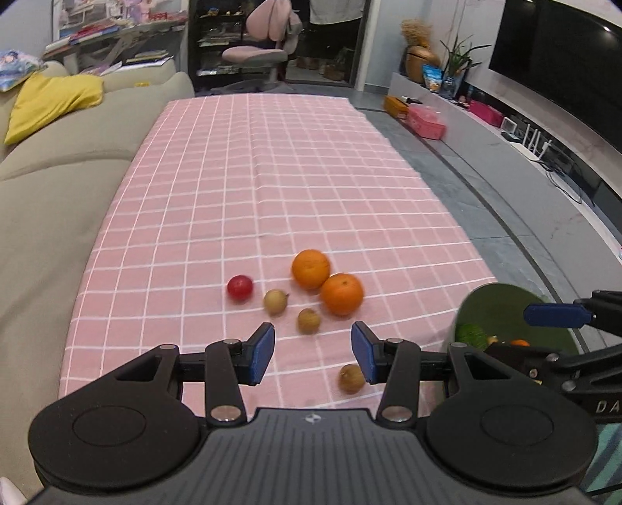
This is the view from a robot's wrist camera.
Which is closer: the surface at (387, 113), the surface at (502, 145)?
A. the surface at (387, 113)
B. the surface at (502, 145)
Answer:
B.
Depth of the surface at (326, 369) from the viewer?
A. 27 cm
B. 58 cm
C. 125 cm
D. 13 cm
Answer:
A.
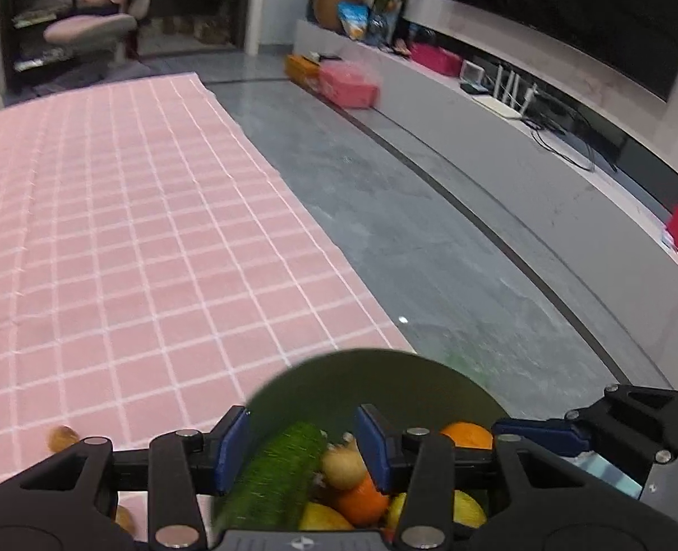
Which is closer: the surface at (134, 36), the surface at (64, 237)?
A. the surface at (64, 237)
B. the surface at (134, 36)
Answer:
A.
Depth of the surface at (258, 253) from the viewer?
A. 26 cm
B. 43 cm
Answer:
B.
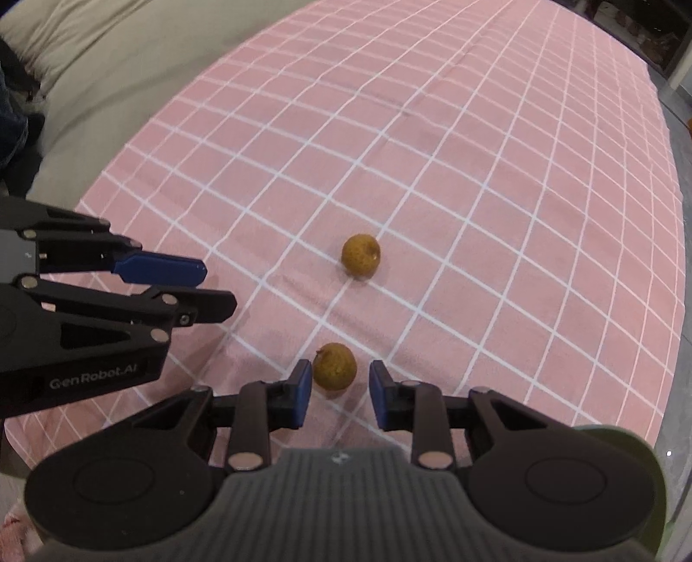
Which is closer: the surface at (130, 405), the surface at (418, 126)?
A. the surface at (418, 126)
B. the surface at (130, 405)
Answer:
B.
Depth of the surface at (332, 150) from the viewer?
A. 24 cm
B. 10 cm
C. 16 cm
D. 35 cm
Answer:
A.
